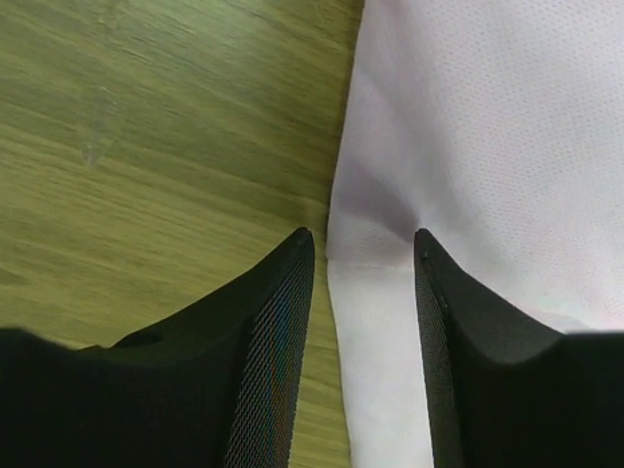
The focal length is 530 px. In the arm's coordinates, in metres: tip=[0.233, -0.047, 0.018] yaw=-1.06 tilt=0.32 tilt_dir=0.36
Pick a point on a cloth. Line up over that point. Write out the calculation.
Cloth: at (580, 87)
Spot straight below the gripper: (359, 222)
Error right in the picture ≈ 0.058 m
Error up in the picture ≈ 0.042 m
Picture right, in the arm's axes = (cos(yaw), sin(yaw)) = (cos(-1.06), sin(-1.06)) = (0.489, -0.872)
Picture up, in the arm's axes = (-sin(yaw), cos(yaw)) = (0.872, 0.489)
Move = error right * picture right + error up * picture up = 0.058 * (0.489, -0.872) + 0.042 * (0.872, 0.489) = (0.065, -0.030) m
Target = tip + move = (0.233, -0.047) + (0.065, -0.030) = (0.298, -0.077) m
Length of the move = sqrt(0.065^2 + (-0.030)^2) = 0.072 m
Already lined up (within 0.02 m)? 0.072 >= 0.02, so no
